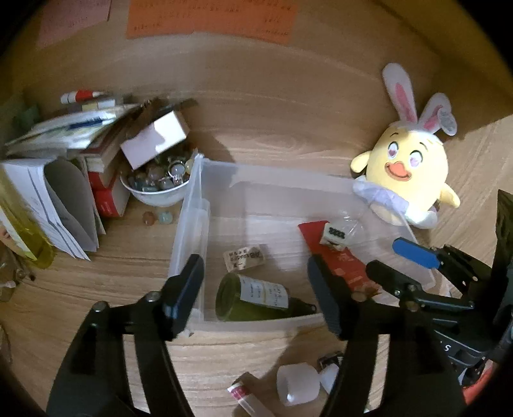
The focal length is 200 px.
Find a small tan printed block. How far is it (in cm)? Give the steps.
Position in the image: (245, 261)
Endpoints: (224, 263), (262, 254)
Size in pixels = √((262 - 224)² + (263 - 254)²) = 39 px
Physical size ≈ 4.1 cm
Depth = focal length · physical size / size in pixels = 200 · 4.1 / 39 = 21.0 cm
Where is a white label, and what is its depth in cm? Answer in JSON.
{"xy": [253, 298], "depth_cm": 13.9}
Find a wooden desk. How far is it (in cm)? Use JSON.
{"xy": [243, 356], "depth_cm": 14.1}
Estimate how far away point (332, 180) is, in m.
0.228
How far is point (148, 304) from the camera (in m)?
0.067
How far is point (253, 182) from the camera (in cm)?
22.3
